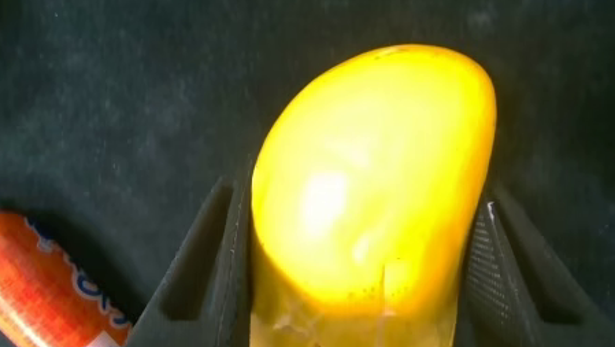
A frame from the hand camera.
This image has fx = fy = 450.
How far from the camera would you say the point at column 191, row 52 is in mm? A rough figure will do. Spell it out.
One hundred twenty millimetres
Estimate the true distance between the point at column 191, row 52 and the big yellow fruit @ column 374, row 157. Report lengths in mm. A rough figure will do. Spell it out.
Fifty-seven millimetres
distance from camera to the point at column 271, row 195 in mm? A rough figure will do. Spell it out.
One hundred seven millimetres
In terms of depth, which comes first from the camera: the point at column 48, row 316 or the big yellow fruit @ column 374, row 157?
The big yellow fruit @ column 374, row 157
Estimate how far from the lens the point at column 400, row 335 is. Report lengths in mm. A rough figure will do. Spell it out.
One hundred three millimetres
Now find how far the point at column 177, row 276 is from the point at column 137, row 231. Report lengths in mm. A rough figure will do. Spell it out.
Fifty-six millimetres
